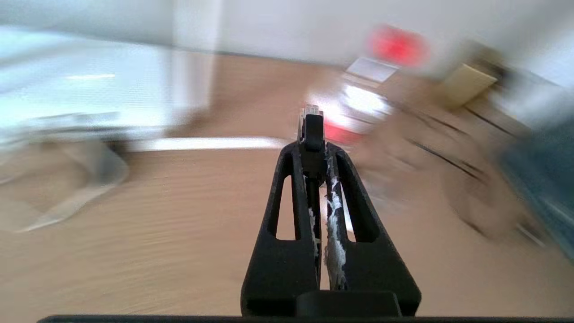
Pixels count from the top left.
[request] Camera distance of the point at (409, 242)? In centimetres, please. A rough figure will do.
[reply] 43 centimetres
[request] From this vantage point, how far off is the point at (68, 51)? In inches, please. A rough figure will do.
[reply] 14 inches
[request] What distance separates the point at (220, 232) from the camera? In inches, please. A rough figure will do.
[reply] 14 inches
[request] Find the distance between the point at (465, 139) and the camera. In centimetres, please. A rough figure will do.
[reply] 61 centimetres
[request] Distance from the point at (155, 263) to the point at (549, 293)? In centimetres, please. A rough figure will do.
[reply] 63 centimetres
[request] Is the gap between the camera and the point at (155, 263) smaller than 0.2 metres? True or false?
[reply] False
